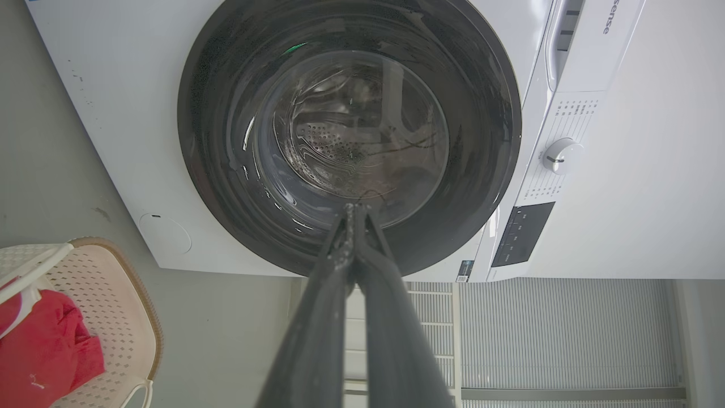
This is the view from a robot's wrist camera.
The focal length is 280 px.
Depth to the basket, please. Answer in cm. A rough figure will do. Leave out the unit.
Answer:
45
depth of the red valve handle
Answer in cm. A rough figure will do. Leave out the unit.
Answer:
Not in frame
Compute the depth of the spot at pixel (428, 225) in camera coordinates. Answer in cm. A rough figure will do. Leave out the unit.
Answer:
49
